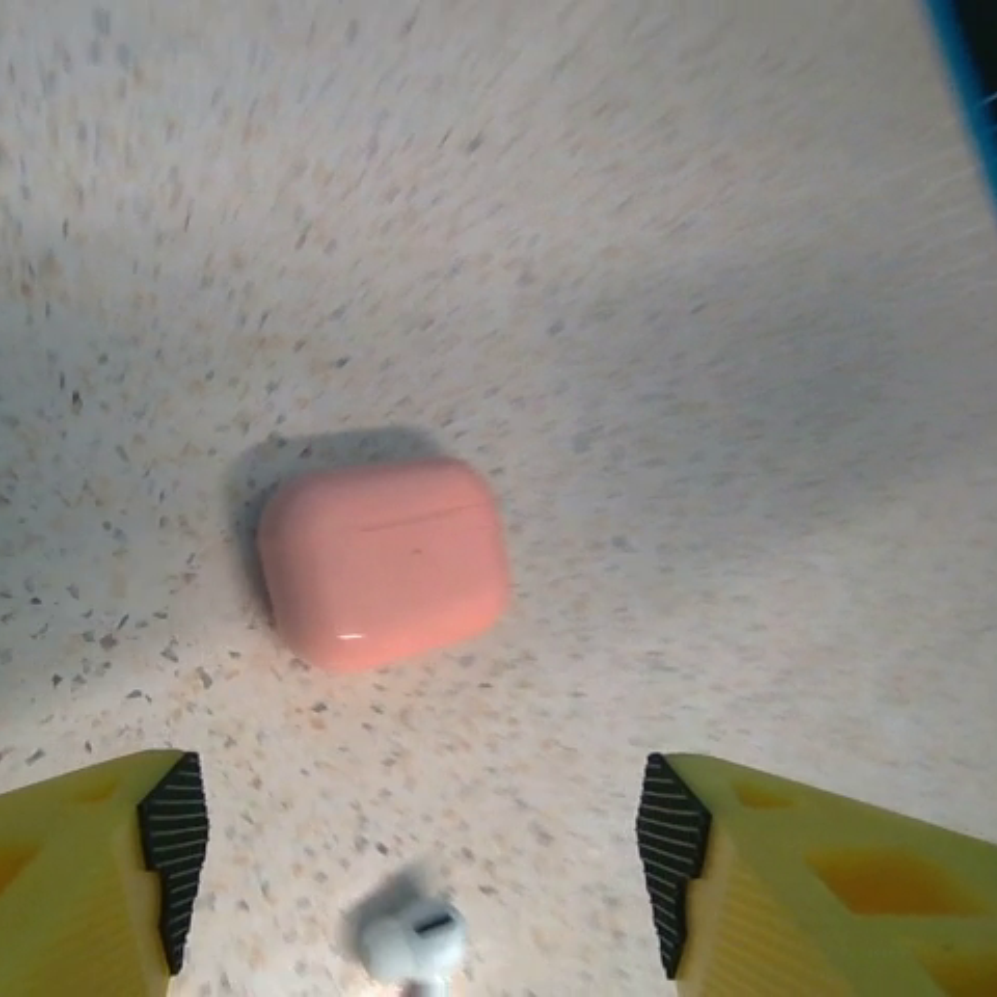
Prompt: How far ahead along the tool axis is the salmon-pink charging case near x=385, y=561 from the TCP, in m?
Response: 0.082m.

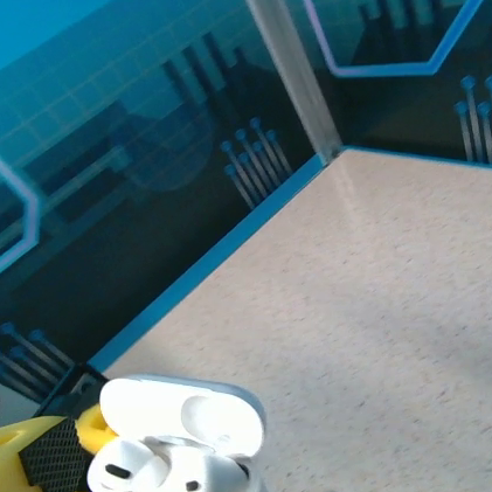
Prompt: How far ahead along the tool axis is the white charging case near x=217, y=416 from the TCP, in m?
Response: 0.038m.

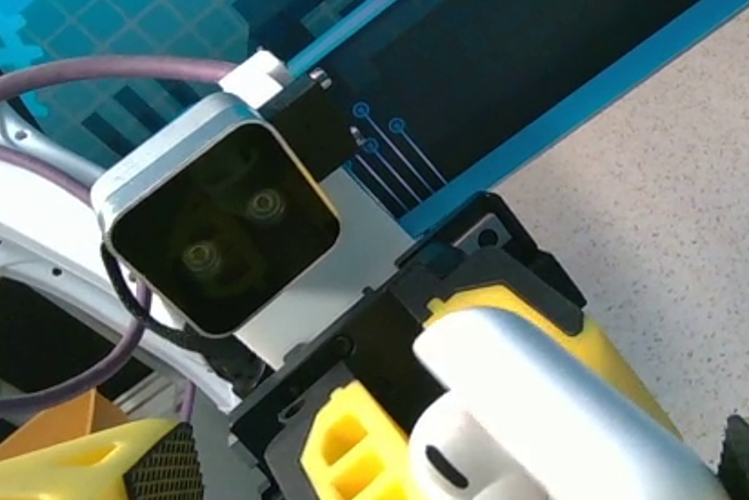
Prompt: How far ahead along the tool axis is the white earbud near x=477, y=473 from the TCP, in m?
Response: 0.010m.

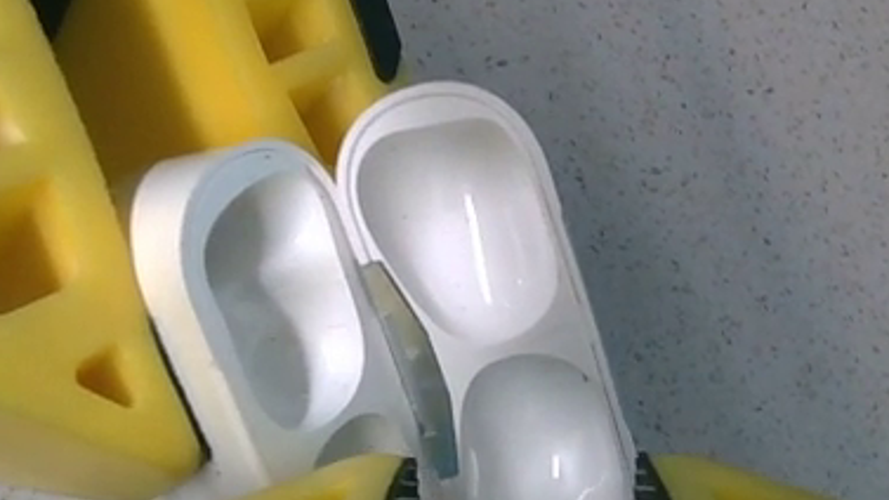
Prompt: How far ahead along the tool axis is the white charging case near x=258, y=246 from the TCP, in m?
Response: 0.012m.

